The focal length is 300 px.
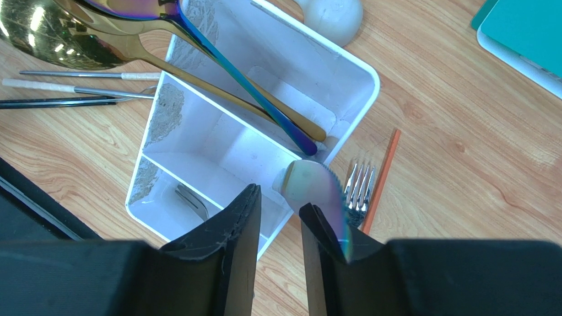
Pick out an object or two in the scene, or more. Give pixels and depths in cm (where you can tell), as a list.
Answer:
- iridescent knife blade (321, 195): 11.8 cm
- white divided tray (349, 71): 13.3 cm
- gold spoon (54, 33): 12.3 cm
- silver fork (188, 200): 26.4 cm
- iridescent spoon (239, 77)
- orange stick (381, 177): 25.2 cm

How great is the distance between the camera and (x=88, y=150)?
0.278 metres

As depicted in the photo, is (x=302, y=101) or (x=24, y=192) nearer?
(x=302, y=101)

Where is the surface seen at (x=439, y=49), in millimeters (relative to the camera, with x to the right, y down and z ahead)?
(133, -91, 246)

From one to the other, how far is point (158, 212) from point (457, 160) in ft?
0.805

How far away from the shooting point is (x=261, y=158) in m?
0.261

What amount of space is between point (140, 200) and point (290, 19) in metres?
0.164

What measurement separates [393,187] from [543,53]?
0.147 metres

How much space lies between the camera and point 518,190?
24.4cm

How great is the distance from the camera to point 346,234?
0.283 ft

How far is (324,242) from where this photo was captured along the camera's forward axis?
79 mm

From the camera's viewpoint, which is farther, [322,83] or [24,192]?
[24,192]

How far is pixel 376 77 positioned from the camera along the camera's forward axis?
12.0 centimetres

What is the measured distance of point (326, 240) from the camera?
0.080 metres

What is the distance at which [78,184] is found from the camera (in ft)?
0.918

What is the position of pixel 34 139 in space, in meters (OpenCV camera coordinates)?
(-0.239, -0.018, 0.283)

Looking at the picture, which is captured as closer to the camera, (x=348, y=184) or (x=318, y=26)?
(x=318, y=26)

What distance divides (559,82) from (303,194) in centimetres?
24.5
